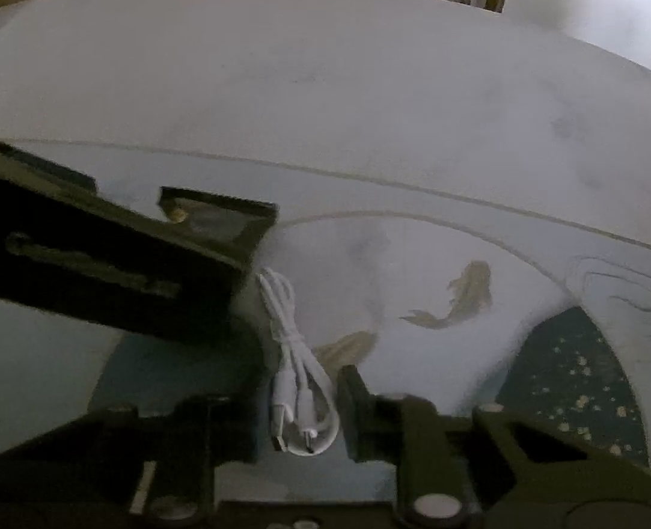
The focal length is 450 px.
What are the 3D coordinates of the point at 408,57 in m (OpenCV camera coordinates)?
(0.065, -0.161, 0.318)

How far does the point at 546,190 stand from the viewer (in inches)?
9.39

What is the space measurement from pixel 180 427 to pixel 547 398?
6.02 inches

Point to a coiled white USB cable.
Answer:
(299, 379)

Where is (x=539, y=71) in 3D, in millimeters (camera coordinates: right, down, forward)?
(182, -164, 323)

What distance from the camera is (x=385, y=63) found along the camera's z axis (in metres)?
0.311

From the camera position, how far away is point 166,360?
0.570 ft

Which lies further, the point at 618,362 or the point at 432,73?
the point at 432,73

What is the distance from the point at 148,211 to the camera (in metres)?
0.220

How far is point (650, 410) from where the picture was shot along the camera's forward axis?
16.2cm

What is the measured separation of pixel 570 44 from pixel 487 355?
37.1cm

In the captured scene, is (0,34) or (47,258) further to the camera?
(0,34)

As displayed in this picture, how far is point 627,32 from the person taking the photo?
0.833 m

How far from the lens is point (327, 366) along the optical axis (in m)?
0.175

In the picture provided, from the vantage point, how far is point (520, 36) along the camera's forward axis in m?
0.362

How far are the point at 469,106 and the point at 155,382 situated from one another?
0.840ft

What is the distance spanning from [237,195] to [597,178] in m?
0.225

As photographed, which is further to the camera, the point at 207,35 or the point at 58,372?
the point at 207,35
